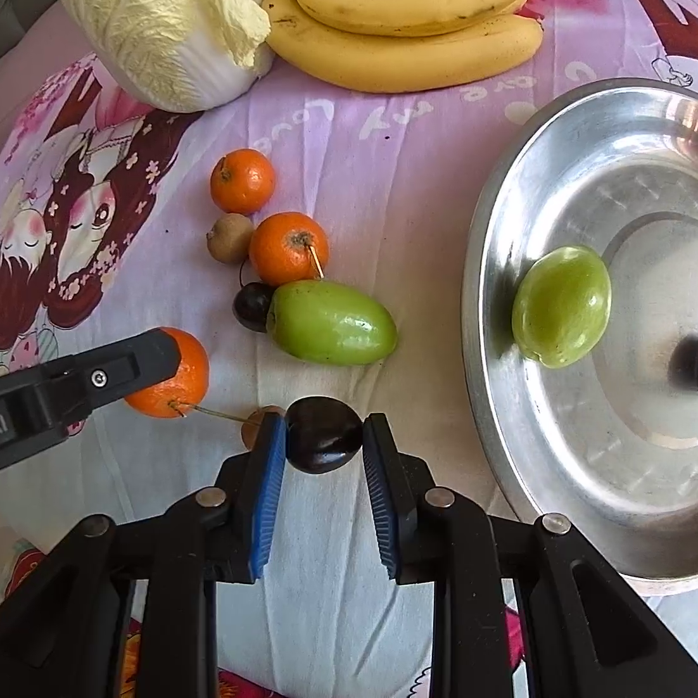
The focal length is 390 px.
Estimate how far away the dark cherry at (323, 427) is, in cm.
13.3
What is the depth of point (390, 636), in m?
0.143
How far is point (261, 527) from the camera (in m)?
0.075
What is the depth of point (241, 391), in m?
0.197
